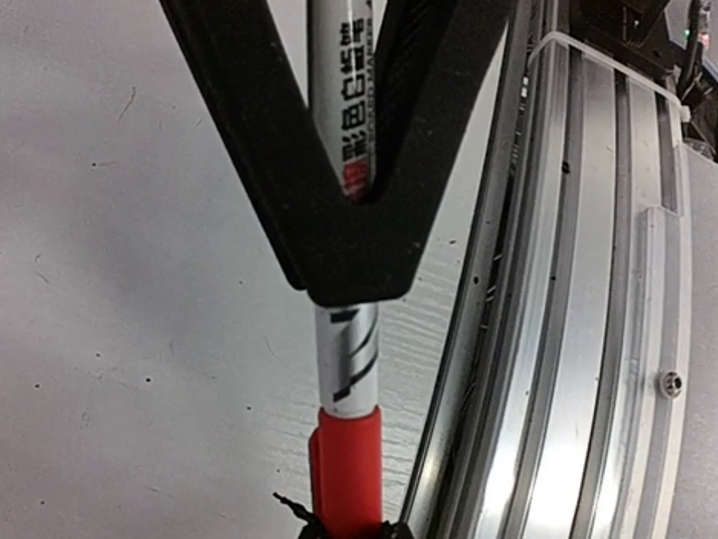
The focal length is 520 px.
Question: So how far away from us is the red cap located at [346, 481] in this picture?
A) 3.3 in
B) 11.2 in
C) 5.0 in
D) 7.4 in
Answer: A

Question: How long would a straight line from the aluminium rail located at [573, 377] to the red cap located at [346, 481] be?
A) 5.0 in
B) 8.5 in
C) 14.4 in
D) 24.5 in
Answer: A

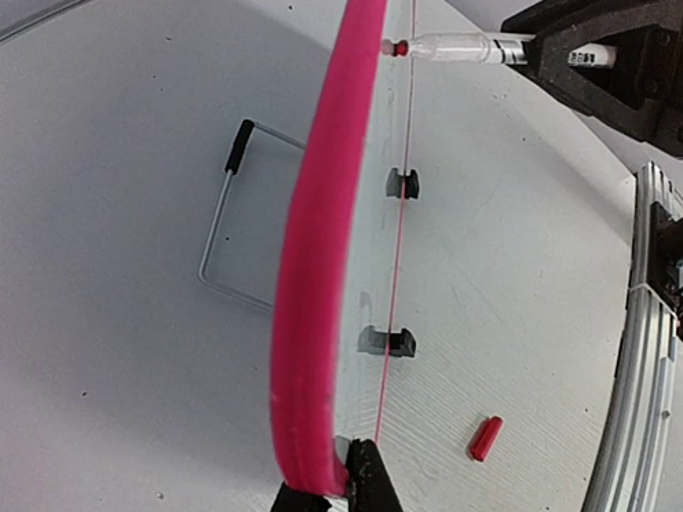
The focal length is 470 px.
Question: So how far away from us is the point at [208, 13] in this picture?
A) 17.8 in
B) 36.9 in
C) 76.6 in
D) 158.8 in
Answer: A

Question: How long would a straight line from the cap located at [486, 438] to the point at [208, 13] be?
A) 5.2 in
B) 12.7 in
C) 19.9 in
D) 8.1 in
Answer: C

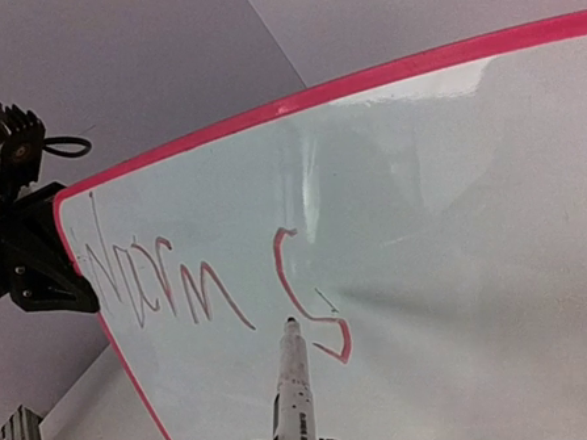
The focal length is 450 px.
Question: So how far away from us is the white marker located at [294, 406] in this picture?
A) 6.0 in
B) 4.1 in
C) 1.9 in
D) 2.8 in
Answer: B

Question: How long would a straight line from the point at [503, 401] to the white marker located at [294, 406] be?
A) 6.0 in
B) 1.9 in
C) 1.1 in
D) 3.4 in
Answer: D

